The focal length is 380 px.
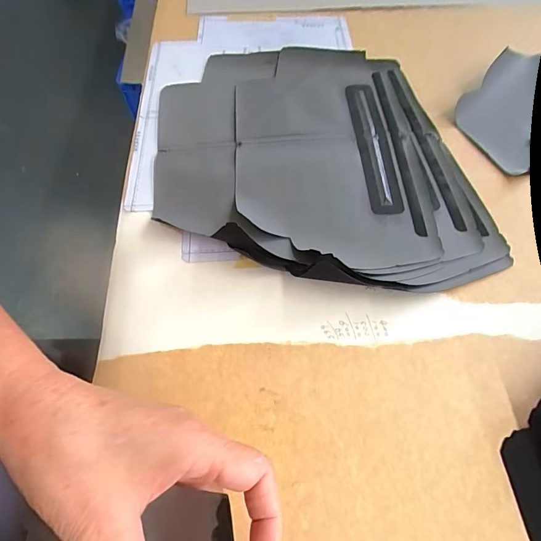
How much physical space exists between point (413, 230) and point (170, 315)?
0.214 metres

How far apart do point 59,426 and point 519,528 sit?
262mm

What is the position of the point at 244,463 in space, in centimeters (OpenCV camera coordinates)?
(-1.3, 9.6, 18.9)

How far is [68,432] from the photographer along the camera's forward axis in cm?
16.1

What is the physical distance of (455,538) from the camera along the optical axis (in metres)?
0.224

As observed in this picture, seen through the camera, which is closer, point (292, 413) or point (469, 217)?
point (292, 413)

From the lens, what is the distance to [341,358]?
276mm

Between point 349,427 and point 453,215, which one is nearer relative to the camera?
point 349,427

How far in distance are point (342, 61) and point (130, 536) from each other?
0.467m

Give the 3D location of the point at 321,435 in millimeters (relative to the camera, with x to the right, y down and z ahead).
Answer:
(34, 110, 252)

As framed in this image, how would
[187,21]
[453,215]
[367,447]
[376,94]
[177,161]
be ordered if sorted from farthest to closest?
1. [187,21]
2. [376,94]
3. [177,161]
4. [453,215]
5. [367,447]

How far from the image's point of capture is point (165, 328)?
11.28 inches

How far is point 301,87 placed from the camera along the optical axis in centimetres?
41.1

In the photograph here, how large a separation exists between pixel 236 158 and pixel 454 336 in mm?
247

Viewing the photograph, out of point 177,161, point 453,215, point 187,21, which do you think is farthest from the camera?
point 187,21

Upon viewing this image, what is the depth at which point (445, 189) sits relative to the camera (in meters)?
0.349

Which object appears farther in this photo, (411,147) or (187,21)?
(187,21)

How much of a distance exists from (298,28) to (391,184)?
27.4cm

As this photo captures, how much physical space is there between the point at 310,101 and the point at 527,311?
0.918 ft

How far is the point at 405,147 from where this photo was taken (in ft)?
1.217

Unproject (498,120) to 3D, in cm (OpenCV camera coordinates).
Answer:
(24.1, -15.9, 40.1)

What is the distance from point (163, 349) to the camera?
27.9 centimetres

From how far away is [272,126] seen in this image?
0.380 meters
